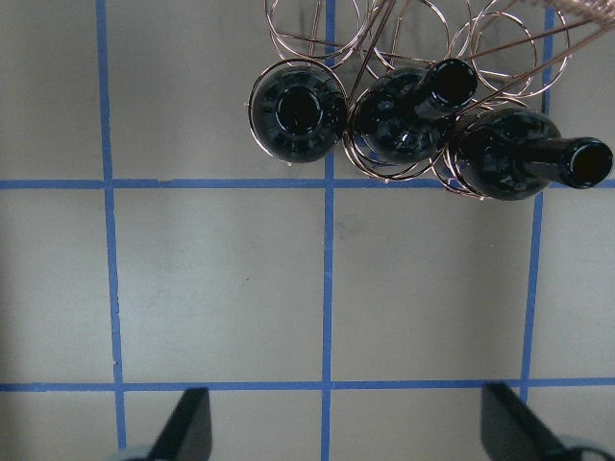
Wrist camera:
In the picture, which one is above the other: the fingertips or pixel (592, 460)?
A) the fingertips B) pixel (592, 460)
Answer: A
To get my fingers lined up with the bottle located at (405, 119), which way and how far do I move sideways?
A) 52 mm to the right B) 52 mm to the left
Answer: A
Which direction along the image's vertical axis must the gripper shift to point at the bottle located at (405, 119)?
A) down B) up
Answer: B
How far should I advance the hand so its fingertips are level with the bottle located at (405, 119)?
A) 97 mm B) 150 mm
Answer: B
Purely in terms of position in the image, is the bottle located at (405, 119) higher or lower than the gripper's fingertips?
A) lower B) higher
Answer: B
